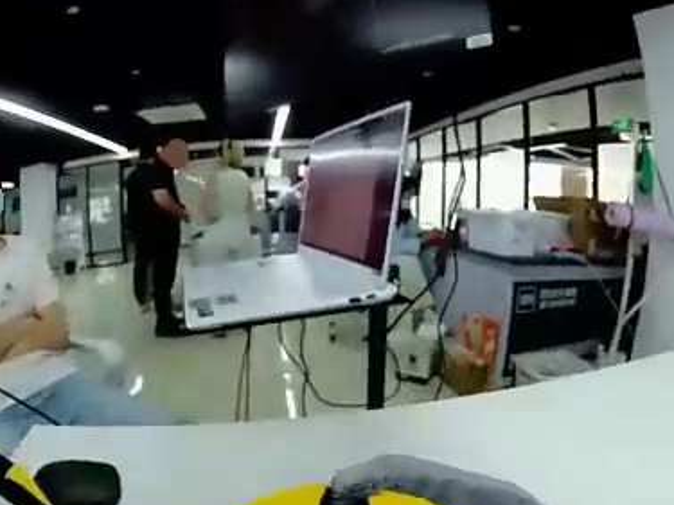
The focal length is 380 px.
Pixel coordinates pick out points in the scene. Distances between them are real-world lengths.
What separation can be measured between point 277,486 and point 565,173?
4030mm

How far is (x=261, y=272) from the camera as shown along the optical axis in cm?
62.0

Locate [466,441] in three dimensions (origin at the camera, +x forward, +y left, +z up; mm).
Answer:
(353, -141, -198)

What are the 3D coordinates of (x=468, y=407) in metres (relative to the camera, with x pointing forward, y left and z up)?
(0.427, -0.166, -0.189)

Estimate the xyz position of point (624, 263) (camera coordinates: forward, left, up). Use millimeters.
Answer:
(1956, -1856, 13)

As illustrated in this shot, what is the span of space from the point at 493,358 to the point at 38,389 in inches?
79.16

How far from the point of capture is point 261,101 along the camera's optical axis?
66.1 cm

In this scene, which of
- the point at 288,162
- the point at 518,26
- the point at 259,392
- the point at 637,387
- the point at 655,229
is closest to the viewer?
the point at 637,387

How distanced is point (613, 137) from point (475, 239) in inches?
81.03

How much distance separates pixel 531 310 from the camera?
1863 mm

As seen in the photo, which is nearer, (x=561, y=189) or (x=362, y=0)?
(x=362, y=0)

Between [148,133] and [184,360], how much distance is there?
14.605 feet

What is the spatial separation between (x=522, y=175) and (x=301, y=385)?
3.489 m

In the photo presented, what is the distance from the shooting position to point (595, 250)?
82.53 inches

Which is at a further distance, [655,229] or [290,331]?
[290,331]

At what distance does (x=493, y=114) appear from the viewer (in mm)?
4484

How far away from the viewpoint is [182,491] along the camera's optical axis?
26.8cm

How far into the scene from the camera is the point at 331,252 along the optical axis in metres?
0.614

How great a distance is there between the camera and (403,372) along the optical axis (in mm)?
2119

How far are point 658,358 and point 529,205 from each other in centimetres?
383.3

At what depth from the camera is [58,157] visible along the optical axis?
511.2 cm

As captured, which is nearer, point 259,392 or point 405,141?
point 405,141

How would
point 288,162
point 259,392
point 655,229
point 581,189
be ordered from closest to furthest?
point 655,229, point 259,392, point 581,189, point 288,162
